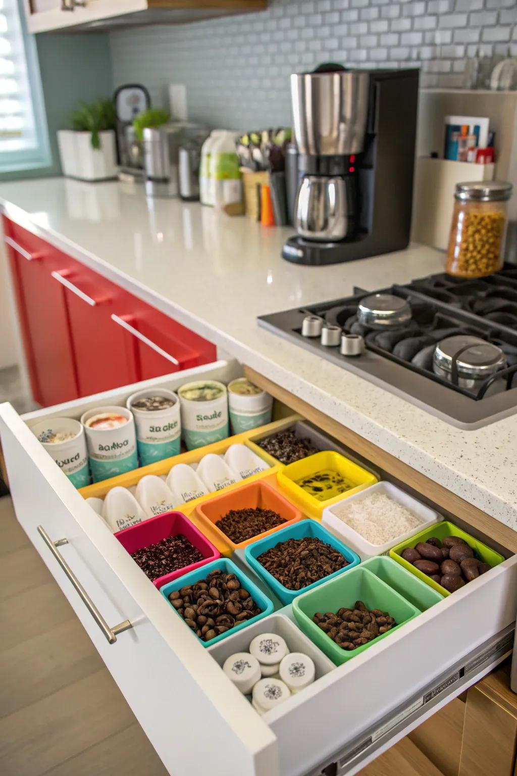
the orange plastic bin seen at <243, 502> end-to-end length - 10.6 cm
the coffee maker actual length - 29.6 cm
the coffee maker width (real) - 17.5 cm
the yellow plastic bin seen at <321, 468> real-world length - 11.0 cm
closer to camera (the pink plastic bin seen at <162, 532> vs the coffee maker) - the pink plastic bin
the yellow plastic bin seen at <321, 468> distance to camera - 125.7 cm
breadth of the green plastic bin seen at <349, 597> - 10.8 cm
